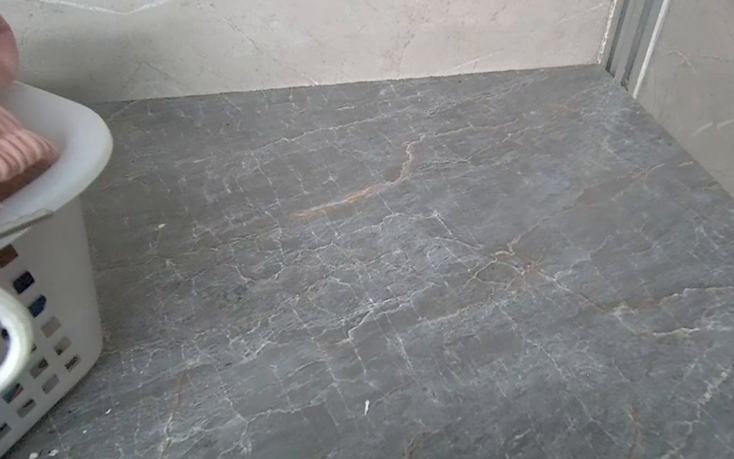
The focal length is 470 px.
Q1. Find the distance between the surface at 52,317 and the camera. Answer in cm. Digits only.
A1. 19.3

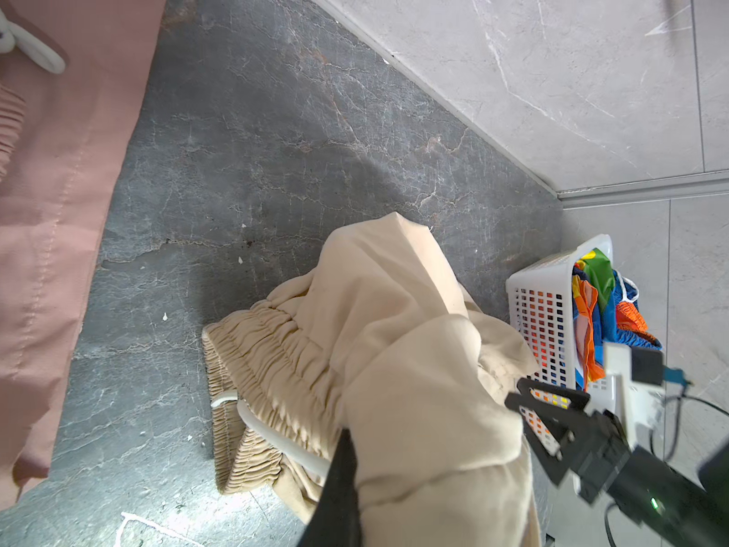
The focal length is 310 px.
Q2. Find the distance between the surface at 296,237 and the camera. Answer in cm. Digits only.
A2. 25.9

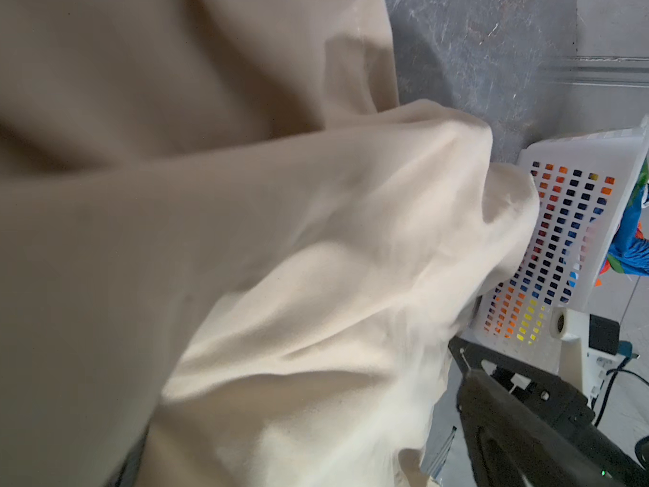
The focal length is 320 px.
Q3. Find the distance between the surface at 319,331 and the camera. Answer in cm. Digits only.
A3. 13.1

